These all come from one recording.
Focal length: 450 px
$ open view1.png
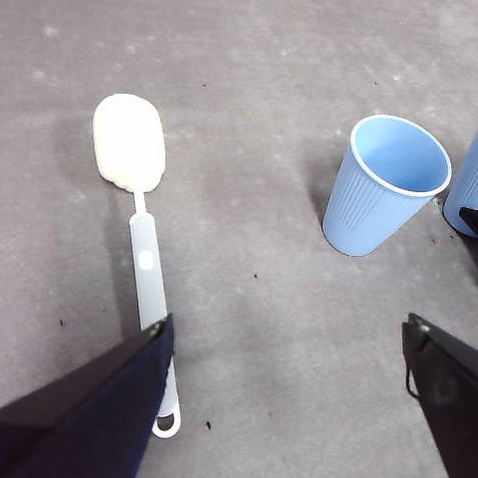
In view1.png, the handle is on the left.
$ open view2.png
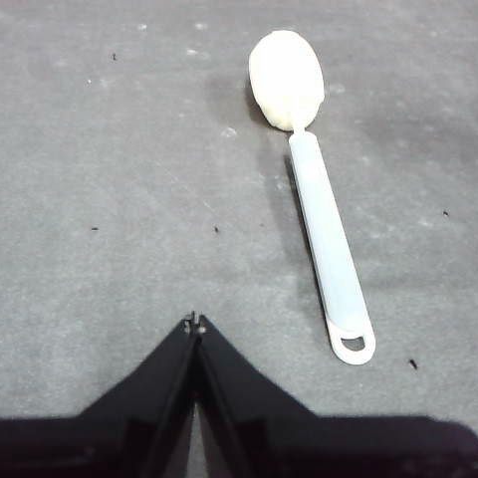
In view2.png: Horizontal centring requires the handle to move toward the left.
